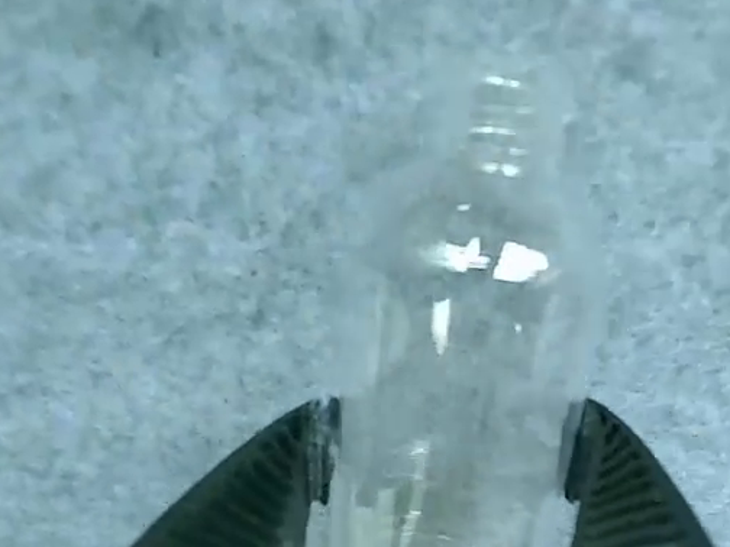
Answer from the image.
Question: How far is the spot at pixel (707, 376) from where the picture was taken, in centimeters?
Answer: 12.5 cm.

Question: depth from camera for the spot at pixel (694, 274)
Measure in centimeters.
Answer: 11.7 cm.

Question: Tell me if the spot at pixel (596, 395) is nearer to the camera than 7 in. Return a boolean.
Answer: True

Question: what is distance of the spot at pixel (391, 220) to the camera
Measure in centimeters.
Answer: 11.7 cm.

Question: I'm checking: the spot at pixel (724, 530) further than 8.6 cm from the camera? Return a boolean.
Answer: True

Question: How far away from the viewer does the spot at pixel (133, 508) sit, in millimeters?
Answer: 159 mm.

